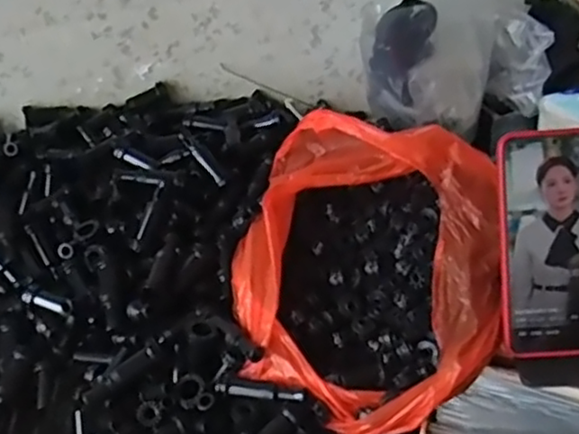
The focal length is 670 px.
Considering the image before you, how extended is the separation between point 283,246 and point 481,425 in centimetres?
20.7

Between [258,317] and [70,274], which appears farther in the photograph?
[70,274]

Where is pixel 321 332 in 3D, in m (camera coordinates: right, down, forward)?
(0.026, 0.093, 0.536)

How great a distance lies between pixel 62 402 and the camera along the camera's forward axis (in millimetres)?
509

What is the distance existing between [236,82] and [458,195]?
32.6 cm

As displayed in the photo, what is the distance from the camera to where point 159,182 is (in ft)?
2.035

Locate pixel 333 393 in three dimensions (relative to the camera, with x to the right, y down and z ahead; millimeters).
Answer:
(32, 130, 490)

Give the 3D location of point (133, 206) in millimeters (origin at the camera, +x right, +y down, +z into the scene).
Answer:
(-142, -9, 615)

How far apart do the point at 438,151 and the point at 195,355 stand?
0.252 m

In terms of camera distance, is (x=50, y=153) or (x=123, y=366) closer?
(x=123, y=366)

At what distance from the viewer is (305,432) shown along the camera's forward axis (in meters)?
0.475

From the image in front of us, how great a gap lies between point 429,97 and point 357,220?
6.79 inches

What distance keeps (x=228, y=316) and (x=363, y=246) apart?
5.18 inches

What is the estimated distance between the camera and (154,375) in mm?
515

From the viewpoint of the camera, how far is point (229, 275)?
0.578m

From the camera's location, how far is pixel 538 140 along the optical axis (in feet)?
1.559

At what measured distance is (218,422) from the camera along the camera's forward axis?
481mm

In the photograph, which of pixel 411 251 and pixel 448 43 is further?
pixel 448 43

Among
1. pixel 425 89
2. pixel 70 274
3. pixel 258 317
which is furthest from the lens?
pixel 425 89

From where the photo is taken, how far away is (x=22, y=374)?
0.520 m

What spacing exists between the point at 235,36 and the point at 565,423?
502 millimetres

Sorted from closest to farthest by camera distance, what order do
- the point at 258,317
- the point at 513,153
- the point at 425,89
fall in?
the point at 513,153 → the point at 258,317 → the point at 425,89

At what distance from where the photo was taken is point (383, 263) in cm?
56.4
